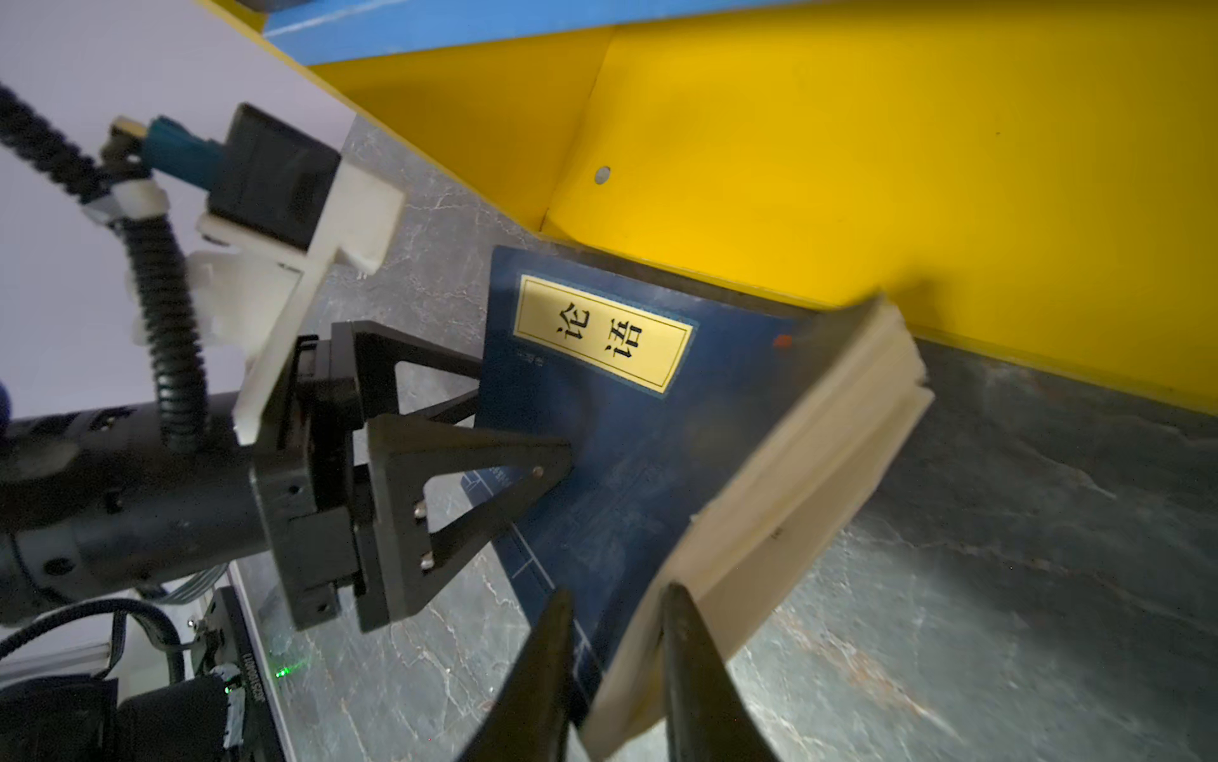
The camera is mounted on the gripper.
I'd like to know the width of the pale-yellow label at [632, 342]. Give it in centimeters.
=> about 2.8 centimeters
